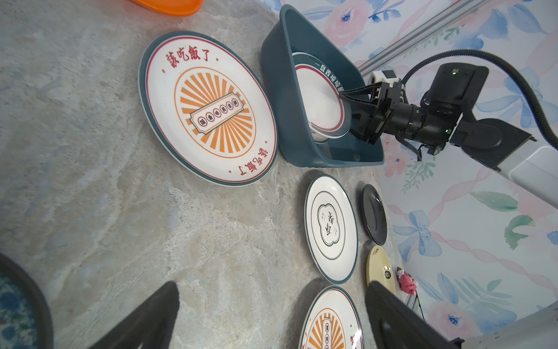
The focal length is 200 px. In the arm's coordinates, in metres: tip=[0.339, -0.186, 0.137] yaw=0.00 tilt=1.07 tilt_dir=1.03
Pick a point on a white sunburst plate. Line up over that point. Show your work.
White sunburst plate: at (204, 99)
Where the gripper would land: (181, 276)
Gap right in the picture: about -0.006 m, after correcting for the viewing angle (in raw pixels, the point is right of the landing spot)
Gap up in the picture: about 0.185 m
Picture right, in the arm's axes = (cos(yaw), sin(yaw)) = (cos(0.00), sin(0.00)) = (1.000, 0.000)
Picture up, in the arm's axes = (-sin(yaw), cos(yaw)) = (0.000, 1.000)
Move = gap right * picture right + gap up * picture up = -0.006 * (1.000, 0.000) + 0.185 * (0.000, 1.000) = (-0.006, 0.185) m
Target = tip + move = (0.339, -0.186) + (-0.006, 0.185) = (0.333, -0.001) m
Distance to move = sqrt((-0.006)^2 + 0.185^2) = 0.185 m
Already lined up (within 0.02 m)? 0.185 >= 0.02, so no
